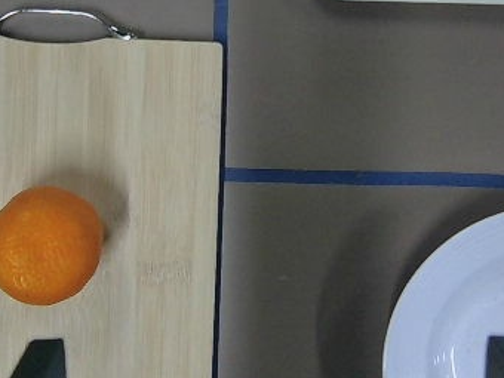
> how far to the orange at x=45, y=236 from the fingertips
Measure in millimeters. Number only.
281
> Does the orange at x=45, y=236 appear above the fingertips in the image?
yes
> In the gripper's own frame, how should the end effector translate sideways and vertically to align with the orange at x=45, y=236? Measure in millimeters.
left: 118; down: 48
